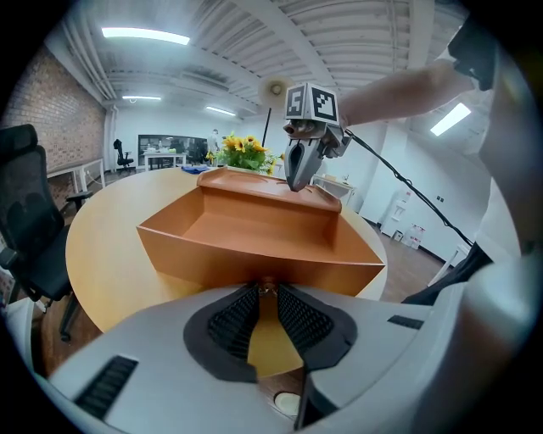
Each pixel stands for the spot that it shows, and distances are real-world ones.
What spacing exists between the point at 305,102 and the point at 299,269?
8.97 inches

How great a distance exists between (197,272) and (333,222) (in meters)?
0.20

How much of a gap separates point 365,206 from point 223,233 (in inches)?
132.66

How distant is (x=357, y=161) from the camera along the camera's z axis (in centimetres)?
266.8

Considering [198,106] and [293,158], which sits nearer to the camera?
[293,158]

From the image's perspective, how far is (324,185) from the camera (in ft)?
10.81

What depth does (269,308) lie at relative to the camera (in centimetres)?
10.6

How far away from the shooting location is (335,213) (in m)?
0.20

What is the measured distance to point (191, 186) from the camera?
0.36 metres

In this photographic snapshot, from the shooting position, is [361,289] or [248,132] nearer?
[361,289]

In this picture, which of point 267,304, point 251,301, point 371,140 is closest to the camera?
point 251,301

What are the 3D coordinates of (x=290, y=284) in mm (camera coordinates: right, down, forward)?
(16, 61, 102)

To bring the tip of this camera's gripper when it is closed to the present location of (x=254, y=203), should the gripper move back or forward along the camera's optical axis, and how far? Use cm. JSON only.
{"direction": "forward", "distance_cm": 9.7}

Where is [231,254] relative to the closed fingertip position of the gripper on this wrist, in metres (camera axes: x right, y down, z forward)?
(-0.042, -0.019, -0.008)

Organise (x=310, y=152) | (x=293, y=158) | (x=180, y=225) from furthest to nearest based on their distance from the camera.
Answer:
(x=293, y=158) > (x=310, y=152) > (x=180, y=225)

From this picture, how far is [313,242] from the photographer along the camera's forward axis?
0.652 feet

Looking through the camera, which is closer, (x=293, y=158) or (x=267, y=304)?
(x=267, y=304)

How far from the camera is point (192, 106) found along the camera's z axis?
326.9 centimetres

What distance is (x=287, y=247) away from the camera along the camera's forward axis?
0.576 feet

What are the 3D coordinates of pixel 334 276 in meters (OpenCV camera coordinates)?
(0.063, 0.063, 0.114)

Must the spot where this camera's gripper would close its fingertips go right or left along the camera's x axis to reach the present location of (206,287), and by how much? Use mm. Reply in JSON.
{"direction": "left", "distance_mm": 77}

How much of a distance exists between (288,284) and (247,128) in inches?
222.24

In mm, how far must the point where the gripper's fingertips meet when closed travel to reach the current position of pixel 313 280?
34

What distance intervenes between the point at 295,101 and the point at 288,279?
25.7cm

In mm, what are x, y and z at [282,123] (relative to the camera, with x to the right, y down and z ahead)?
(320, -2922, 3587)

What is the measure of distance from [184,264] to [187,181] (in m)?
0.40

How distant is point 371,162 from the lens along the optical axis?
8.131ft
